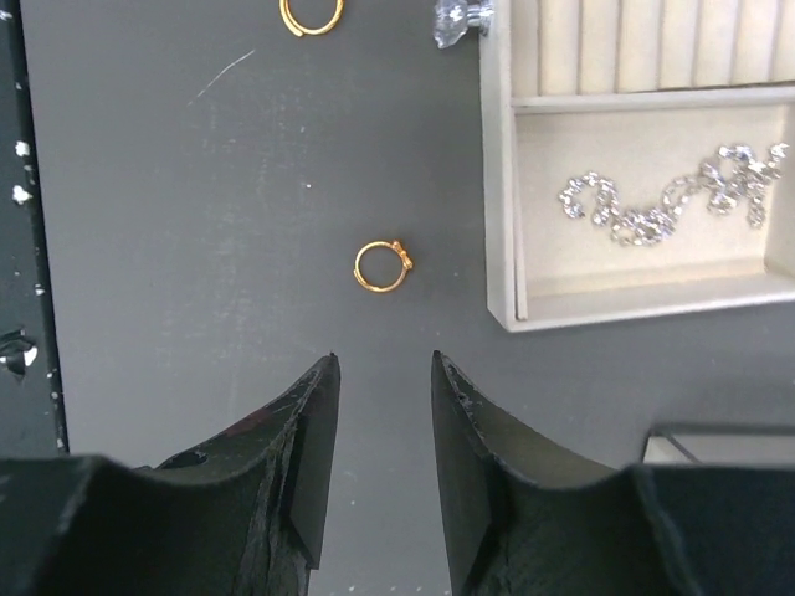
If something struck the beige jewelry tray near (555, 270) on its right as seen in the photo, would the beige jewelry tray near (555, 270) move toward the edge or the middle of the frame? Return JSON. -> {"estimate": "the middle"}
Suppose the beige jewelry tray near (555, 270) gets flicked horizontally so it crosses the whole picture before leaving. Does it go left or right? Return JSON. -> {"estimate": "left"}
